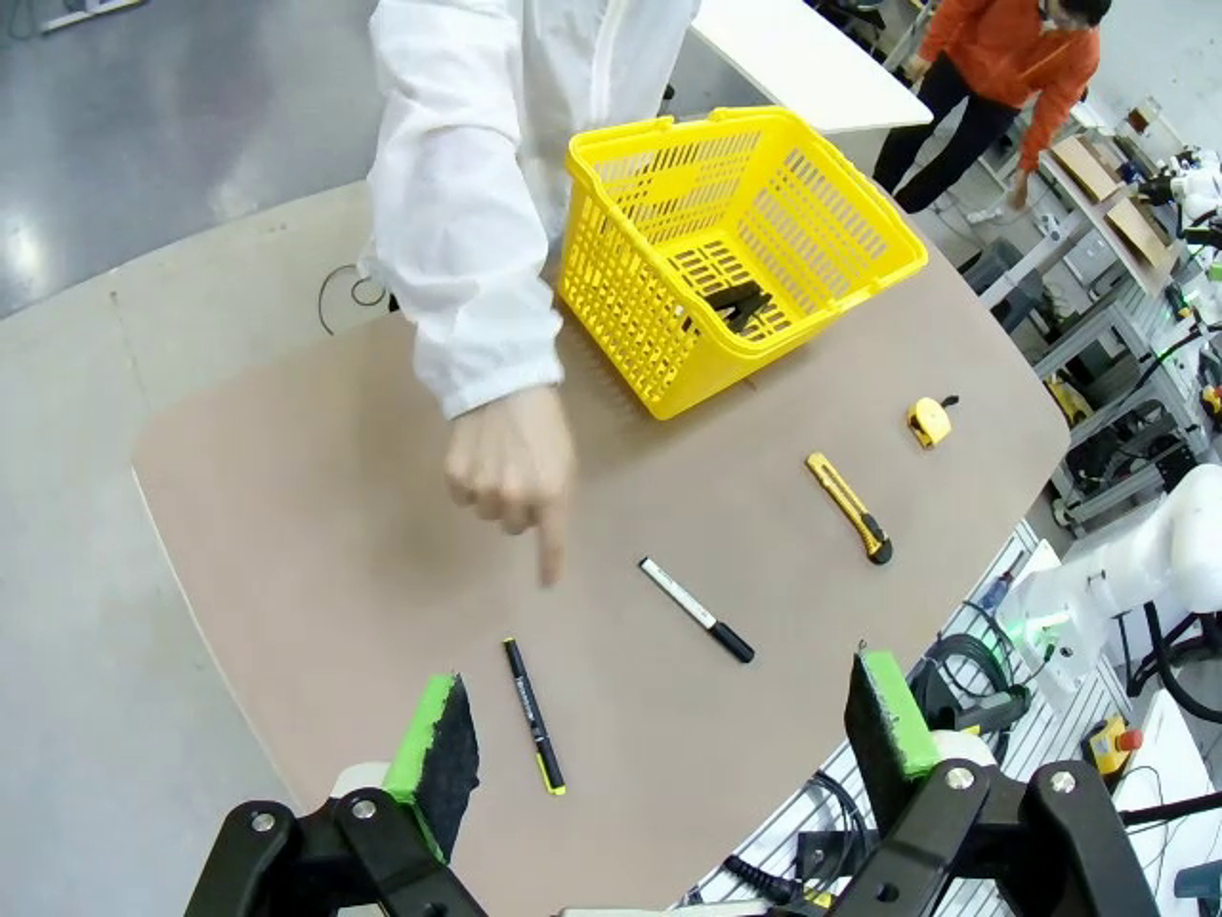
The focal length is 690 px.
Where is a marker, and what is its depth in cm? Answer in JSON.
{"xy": [694, 612], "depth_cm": 61.2}
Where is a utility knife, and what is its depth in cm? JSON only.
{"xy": [850, 509], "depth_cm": 72.4}
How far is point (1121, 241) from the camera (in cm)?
154.6
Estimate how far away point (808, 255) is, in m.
0.78
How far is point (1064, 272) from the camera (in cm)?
280.4
